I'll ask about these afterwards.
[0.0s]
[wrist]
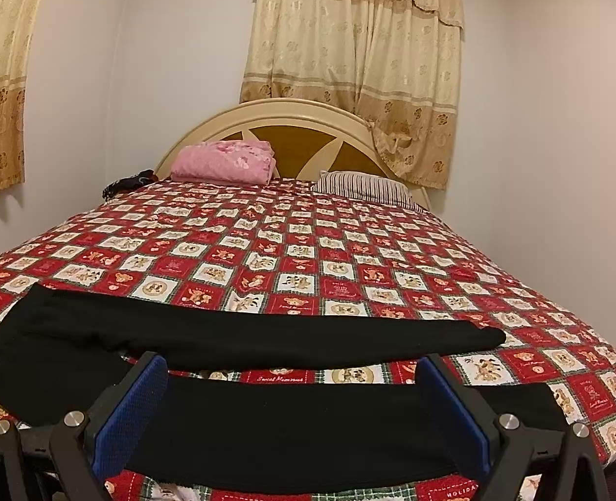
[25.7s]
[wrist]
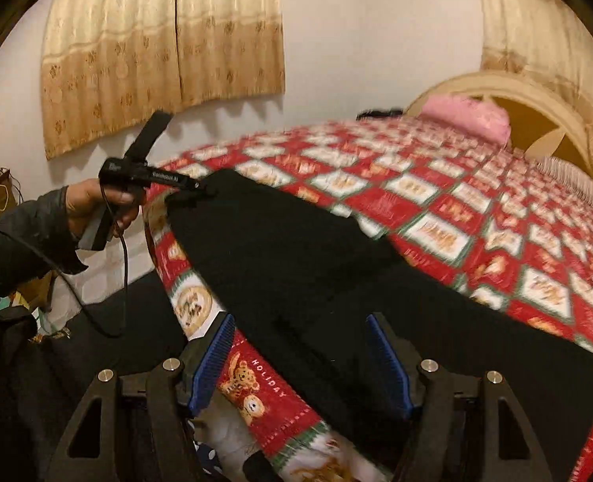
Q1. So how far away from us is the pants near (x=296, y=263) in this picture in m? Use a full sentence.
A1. Seen from the camera, the pants near (x=296, y=263) lie at a depth of 0.22 meters.

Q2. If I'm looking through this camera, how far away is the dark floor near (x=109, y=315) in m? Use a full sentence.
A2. From the viewpoint of this photo, the dark floor near (x=109, y=315) is 0.27 meters away.

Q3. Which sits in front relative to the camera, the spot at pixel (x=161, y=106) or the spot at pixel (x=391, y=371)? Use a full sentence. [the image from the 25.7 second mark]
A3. Of the spot at pixel (x=161, y=106) and the spot at pixel (x=391, y=371), the lower depth value goes to the spot at pixel (x=391, y=371).

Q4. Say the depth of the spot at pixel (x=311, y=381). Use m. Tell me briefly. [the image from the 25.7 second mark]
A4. The depth of the spot at pixel (x=311, y=381) is 0.14 meters.

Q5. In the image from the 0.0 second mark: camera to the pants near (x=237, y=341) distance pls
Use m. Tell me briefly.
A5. The pants near (x=237, y=341) are at a depth of 0.37 meters.

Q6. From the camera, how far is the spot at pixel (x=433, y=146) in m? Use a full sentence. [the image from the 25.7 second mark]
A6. Relative to the camera, the spot at pixel (x=433, y=146) sits at a depth of 0.67 meters.

